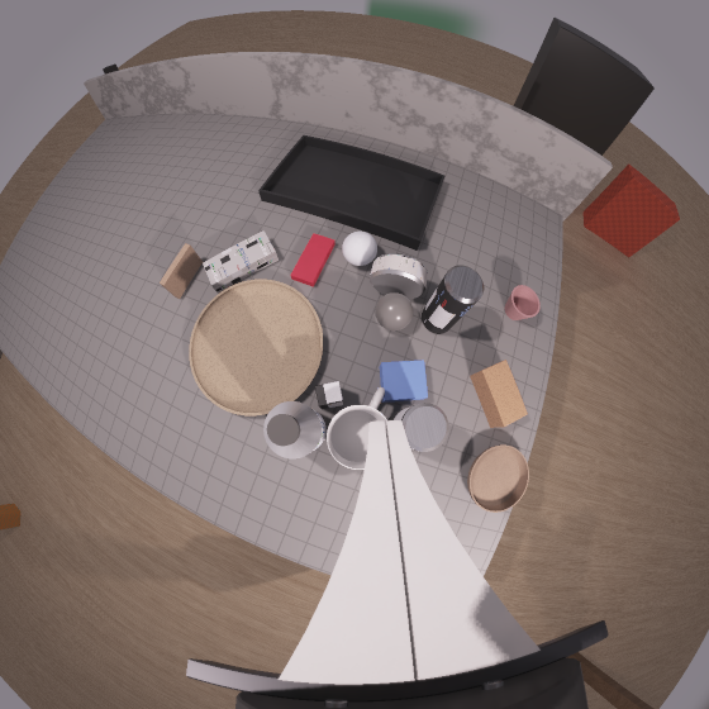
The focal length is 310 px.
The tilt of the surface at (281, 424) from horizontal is 0°.
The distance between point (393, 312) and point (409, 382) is 102 mm.
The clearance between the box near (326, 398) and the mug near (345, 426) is 9 mm.
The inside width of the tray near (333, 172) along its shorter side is 174 mm.
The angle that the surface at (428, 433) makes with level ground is 0°.
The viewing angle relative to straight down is 14°.
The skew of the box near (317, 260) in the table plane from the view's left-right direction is 68°.
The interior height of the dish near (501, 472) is 19 mm.
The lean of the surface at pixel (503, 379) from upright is 90°.
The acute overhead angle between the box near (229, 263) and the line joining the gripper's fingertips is 28°.
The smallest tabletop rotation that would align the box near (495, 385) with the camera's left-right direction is 69°.
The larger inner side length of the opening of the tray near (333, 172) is 301 mm.
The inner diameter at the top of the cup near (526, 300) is 51 mm.
